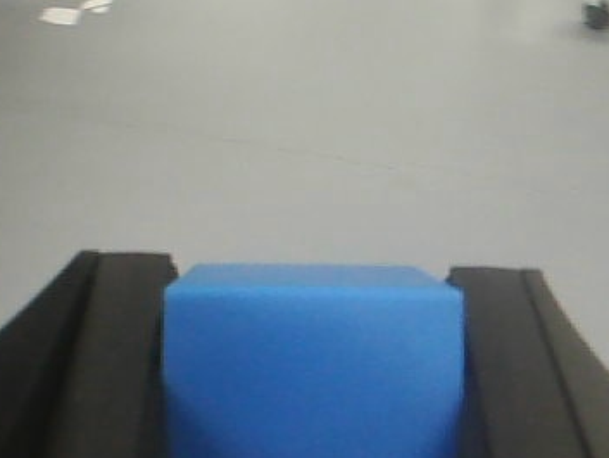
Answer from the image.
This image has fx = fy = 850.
- Which is closer to the camera if you compare the bright blue block located at (x=314, y=410) and the spot at pixel (x=233, y=173)?
= bright blue block located at (x=314, y=410)
- From where this photo was taken, how far away is the spot at pixel (x=508, y=420) (cm)? Digits only.
= 10.3
- Work out how far the spot at pixel (x=378, y=379) is from the camera's viewpoint. Report lengths in cm. Digits only.
= 12.1
- Given 91cm, is the spot at pixel (x=451, y=18) nearer the camera than that? Reply YES or NO.
= NO
- Give me the range from the camera to the spot at pixel (x=394, y=339). Report lengths in cm. Digits only.
= 11.8
- please estimate depth for the spot at pixel (x=164, y=289)
Report lengths in cm. Digits only.
= 11.7
- What's the distance between the bright blue block located at (x=314, y=410) and the spot at pixel (x=508, y=420) (cm)? Digits only.
= 3.2
